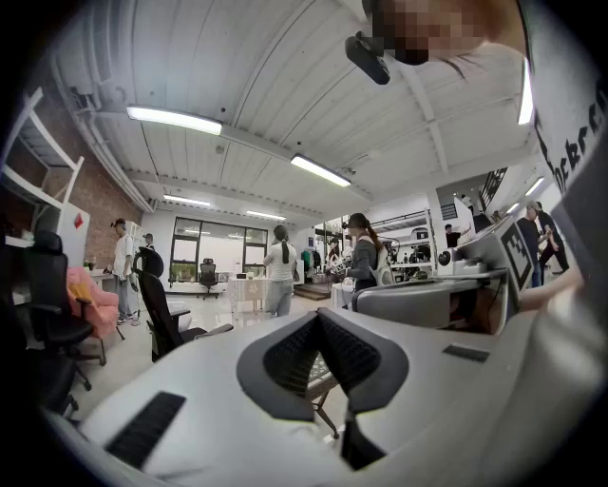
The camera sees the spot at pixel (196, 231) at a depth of 12.3 ft.
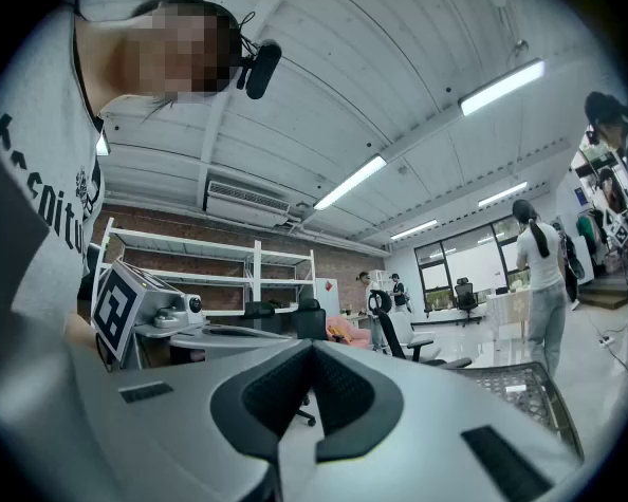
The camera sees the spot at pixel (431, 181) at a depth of 7.5 ft.
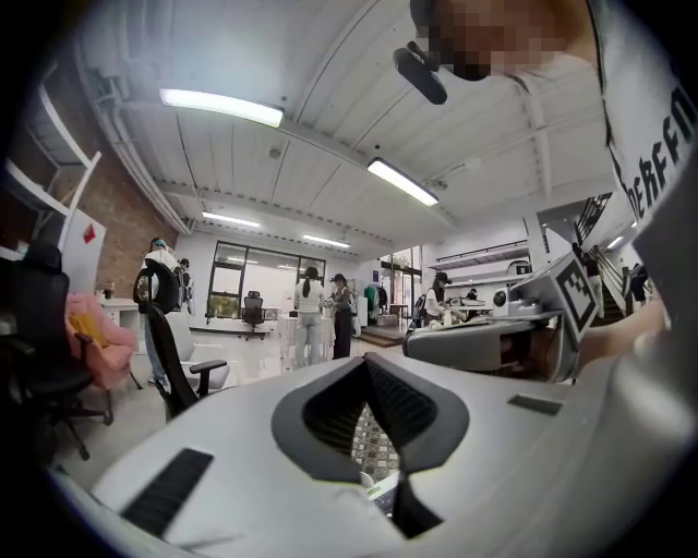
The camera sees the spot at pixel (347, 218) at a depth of 11.1 ft.
